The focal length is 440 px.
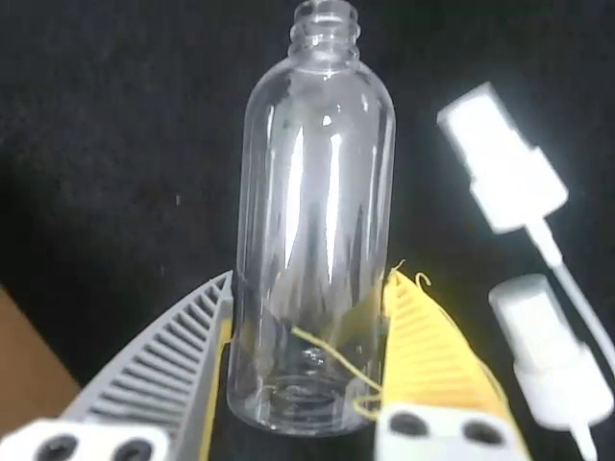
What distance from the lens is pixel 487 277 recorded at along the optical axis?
0.483 ft

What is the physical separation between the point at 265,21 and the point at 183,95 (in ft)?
0.12

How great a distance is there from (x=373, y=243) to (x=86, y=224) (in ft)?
0.31

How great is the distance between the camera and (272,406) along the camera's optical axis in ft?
0.35

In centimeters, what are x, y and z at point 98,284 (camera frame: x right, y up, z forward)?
(-6.5, -1.9, 14.4)

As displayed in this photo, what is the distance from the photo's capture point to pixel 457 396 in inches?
3.45

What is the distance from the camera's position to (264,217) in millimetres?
111

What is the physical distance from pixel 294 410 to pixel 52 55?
13.5cm

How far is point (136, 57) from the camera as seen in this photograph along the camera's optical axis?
0.480 ft

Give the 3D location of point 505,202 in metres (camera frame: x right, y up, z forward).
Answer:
(0.067, 0.008, 0.141)

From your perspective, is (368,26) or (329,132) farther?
(368,26)

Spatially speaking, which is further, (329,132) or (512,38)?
(512,38)

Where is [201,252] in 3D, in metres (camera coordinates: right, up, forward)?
(-0.032, -0.009, 0.145)

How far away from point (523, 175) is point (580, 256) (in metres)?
0.04

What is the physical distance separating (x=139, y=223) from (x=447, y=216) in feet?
0.34

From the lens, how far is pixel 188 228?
0.477 feet

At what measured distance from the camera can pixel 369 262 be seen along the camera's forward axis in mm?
113

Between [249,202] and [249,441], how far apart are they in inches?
3.26

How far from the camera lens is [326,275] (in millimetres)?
110

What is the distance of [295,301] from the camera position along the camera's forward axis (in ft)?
0.36

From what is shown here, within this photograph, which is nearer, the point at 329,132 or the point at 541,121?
the point at 329,132
